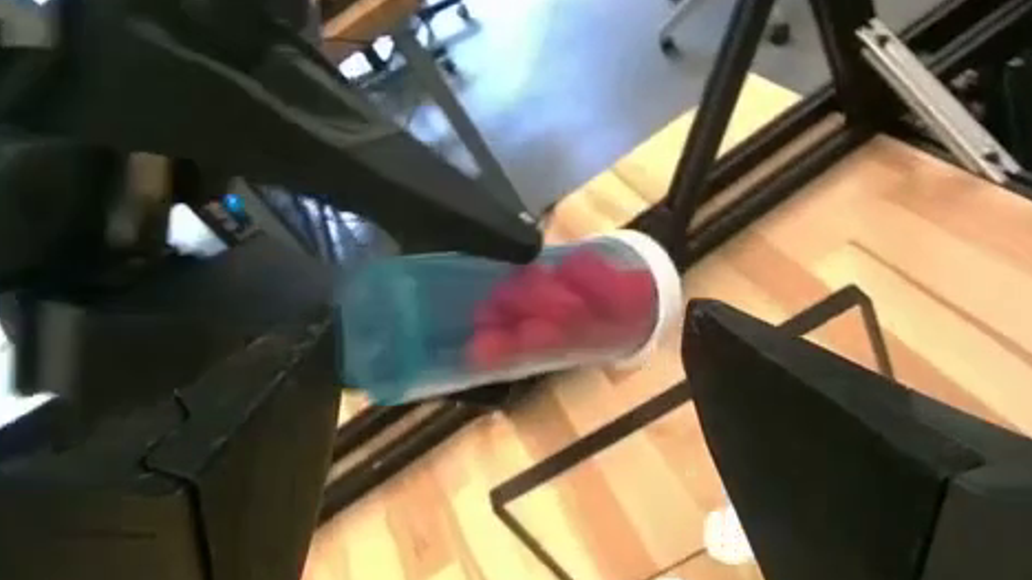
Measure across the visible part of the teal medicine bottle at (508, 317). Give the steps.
Real size ≈ 2.0 cm
Edges: (502, 263), (515, 379)
Size in the image = sqrt((515 - 502)^2 + (379 - 263)^2) = 117 px
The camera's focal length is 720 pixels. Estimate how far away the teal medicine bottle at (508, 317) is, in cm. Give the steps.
Depth = focal length * real size / size in the image = 720 * 2.0 / 117 = 12.3 cm
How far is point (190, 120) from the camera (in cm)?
11.7
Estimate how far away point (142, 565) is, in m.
0.052
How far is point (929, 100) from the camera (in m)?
0.549
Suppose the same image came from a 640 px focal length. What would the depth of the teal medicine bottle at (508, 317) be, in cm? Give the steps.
Depth = focal length * real size / size in the image = 640 * 2.0 / 117 = 10.9 cm
